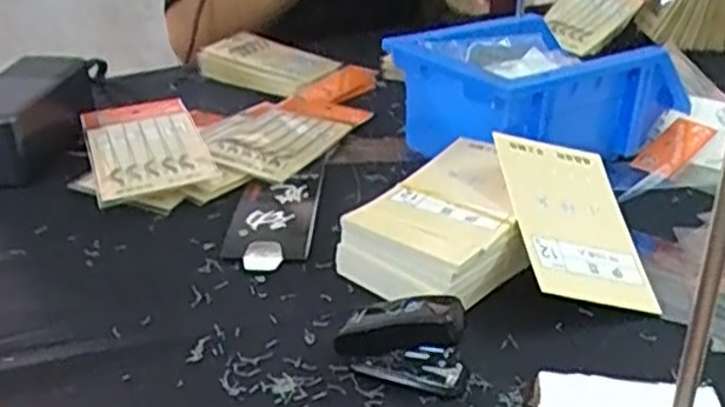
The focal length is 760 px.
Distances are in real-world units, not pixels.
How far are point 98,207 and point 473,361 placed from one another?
25.3 cm

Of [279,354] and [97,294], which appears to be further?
[97,294]

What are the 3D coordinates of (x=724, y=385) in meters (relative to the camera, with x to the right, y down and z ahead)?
(0.152, 0.076, 0.319)

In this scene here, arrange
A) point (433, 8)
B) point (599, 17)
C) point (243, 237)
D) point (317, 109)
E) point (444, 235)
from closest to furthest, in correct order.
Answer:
1. point (444, 235)
2. point (243, 237)
3. point (317, 109)
4. point (599, 17)
5. point (433, 8)

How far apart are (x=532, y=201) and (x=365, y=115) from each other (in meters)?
0.244

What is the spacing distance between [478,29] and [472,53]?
31 mm

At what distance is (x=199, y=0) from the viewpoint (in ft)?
2.699

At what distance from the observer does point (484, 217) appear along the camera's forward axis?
0.380m

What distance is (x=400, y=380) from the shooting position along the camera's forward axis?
32.2cm

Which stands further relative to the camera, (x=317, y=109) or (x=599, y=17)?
(x=599, y=17)

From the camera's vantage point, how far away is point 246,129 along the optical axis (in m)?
0.551

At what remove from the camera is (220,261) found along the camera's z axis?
1.356ft

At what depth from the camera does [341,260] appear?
0.392 m

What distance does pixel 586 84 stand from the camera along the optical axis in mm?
473

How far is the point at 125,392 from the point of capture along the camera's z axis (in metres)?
0.325

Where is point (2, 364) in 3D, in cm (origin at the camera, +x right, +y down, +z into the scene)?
(-15.8, 7.1, 33.4)

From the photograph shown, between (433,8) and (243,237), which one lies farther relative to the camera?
(433,8)

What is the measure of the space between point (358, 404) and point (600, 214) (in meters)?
0.173

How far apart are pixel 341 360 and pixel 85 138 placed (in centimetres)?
27.9

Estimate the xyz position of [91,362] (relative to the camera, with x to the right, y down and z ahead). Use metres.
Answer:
(-0.120, 0.071, 0.336)

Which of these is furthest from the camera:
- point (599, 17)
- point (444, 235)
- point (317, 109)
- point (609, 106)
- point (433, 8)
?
point (433, 8)

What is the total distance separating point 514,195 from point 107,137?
291 millimetres

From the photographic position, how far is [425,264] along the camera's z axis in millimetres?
360
